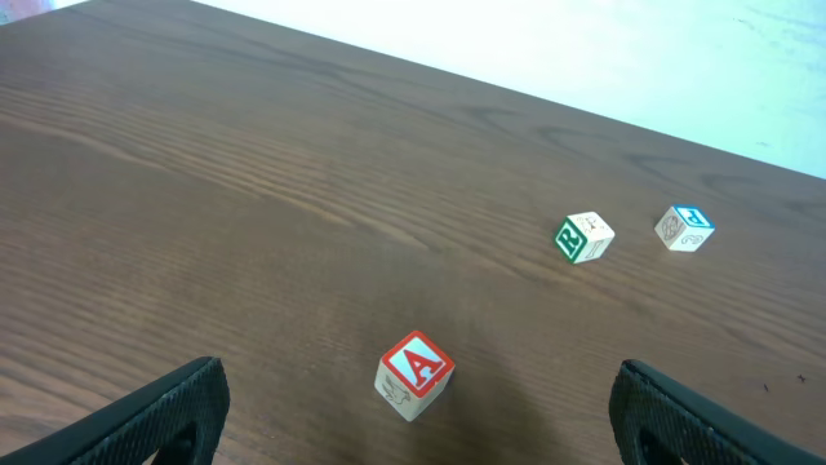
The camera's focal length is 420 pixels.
### The wooden letter block at [684, 227] width, in cm? Spell it out.
Four centimetres.

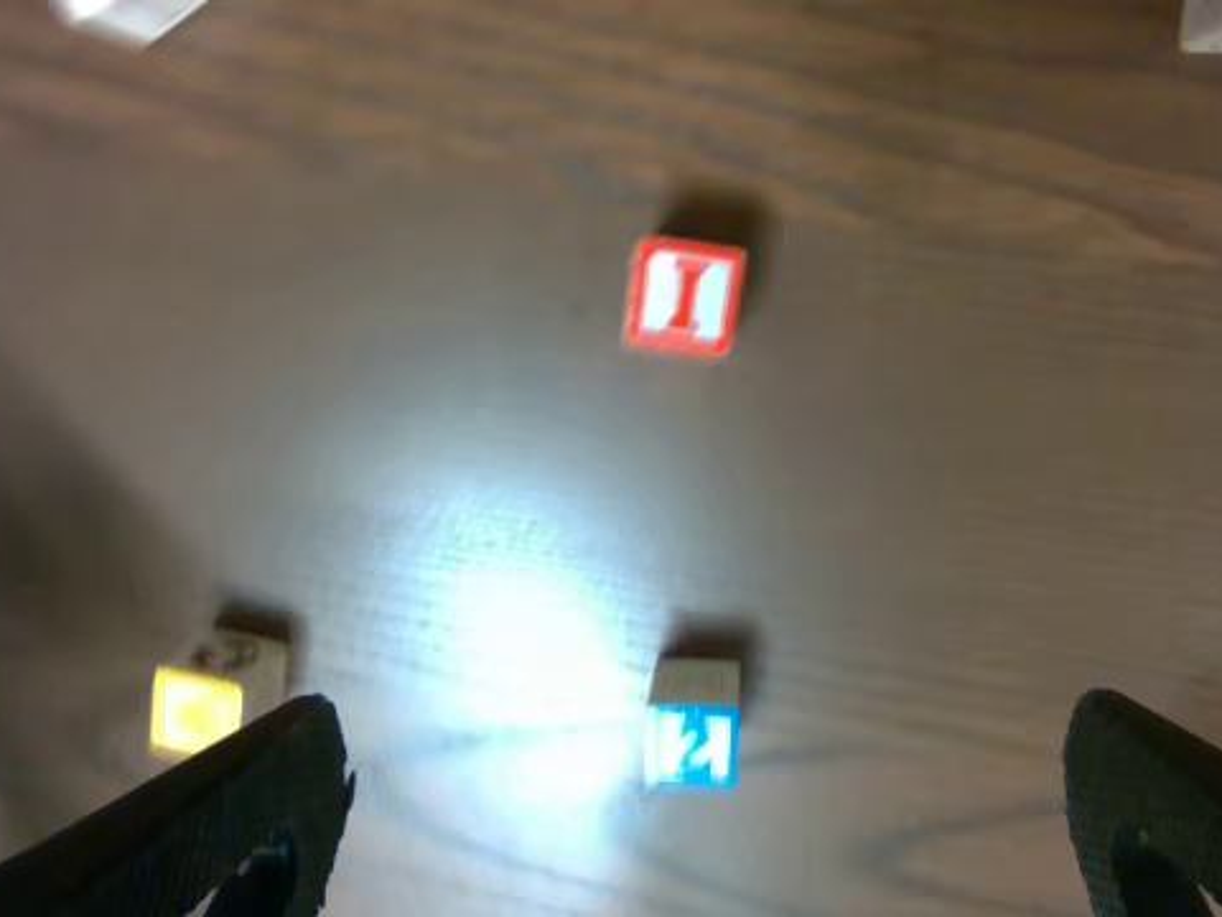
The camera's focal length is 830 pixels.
### The light blue block width, in cm? Spell it out.
Three centimetres.

